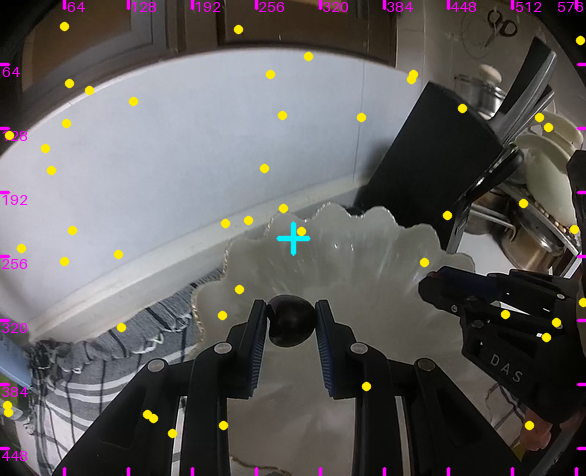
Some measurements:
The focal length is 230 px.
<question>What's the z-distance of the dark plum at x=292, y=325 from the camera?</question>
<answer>around 11.0 cm</answer>
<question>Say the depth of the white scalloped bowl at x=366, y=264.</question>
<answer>around 25.7 cm</answer>
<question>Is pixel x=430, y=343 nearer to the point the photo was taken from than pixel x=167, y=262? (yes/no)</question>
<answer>yes</answer>
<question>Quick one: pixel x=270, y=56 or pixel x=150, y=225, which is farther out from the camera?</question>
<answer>pixel x=150, y=225</answer>
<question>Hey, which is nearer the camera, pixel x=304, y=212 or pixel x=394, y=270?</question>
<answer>pixel x=394, y=270</answer>
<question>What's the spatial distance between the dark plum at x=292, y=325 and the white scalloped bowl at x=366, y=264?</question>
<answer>around 17.3 cm</answer>
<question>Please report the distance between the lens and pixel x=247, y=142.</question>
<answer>around 21.7 cm</answer>
